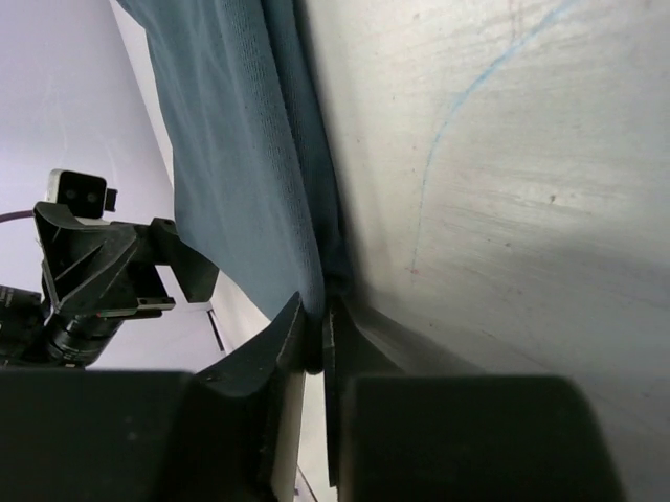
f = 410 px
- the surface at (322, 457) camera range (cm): 29.1
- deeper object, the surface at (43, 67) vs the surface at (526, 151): surface at (43, 67)
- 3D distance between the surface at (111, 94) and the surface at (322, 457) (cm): 68.0
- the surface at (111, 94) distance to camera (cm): 68.2
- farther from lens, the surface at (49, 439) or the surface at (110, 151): surface at (110, 151)
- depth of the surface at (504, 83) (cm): 6.1
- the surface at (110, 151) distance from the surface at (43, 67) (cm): 14.9
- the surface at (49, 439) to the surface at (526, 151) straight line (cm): 6.6
